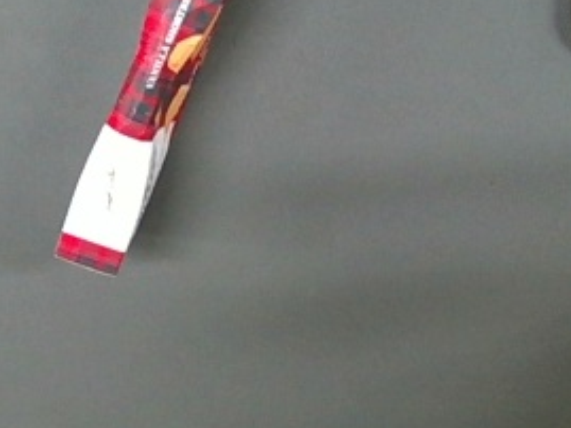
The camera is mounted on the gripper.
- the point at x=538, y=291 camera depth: 64 centimeters
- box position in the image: x=147, y=104
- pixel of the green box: Not in view
